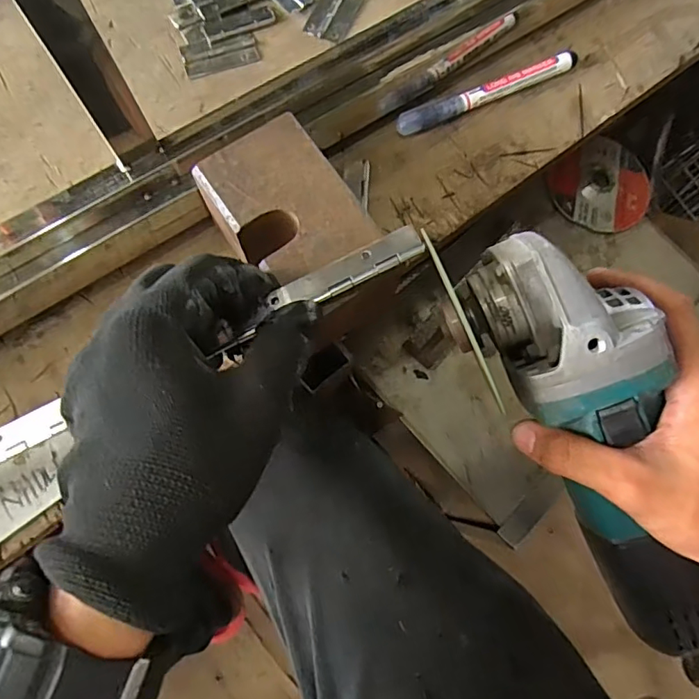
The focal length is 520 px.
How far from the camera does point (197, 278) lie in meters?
0.212

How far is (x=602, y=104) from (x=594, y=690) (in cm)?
38.2

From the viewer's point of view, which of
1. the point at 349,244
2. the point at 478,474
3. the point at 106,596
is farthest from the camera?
the point at 478,474

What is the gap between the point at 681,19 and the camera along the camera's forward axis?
386 millimetres

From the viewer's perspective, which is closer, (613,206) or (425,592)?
(425,592)

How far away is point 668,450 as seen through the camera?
0.238 meters

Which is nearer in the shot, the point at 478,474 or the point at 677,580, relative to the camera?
the point at 677,580

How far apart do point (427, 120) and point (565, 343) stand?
0.641 feet

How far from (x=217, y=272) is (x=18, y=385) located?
0.173 m

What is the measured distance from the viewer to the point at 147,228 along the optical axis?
0.348 m

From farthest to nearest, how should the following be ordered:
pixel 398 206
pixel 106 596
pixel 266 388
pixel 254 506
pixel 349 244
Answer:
1. pixel 398 206
2. pixel 254 506
3. pixel 349 244
4. pixel 266 388
5. pixel 106 596

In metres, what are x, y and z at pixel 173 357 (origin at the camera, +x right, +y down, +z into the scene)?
(-0.065, 0.003, 0.192)

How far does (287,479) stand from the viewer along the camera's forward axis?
0.300m

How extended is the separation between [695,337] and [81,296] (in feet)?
1.112

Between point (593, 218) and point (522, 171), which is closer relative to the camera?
point (522, 171)

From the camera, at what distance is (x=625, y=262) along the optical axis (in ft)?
1.529

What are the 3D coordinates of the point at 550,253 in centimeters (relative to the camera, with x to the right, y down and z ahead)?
(9.0, -4.3, 23.2)

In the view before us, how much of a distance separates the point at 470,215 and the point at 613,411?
0.161 meters

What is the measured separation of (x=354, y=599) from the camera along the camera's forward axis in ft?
0.932

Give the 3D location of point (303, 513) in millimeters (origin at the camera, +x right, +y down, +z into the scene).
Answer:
(-26, 94, 295)

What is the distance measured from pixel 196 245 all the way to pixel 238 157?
0.250ft

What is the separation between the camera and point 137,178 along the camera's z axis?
0.299 metres

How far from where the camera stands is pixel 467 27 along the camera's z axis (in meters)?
0.337
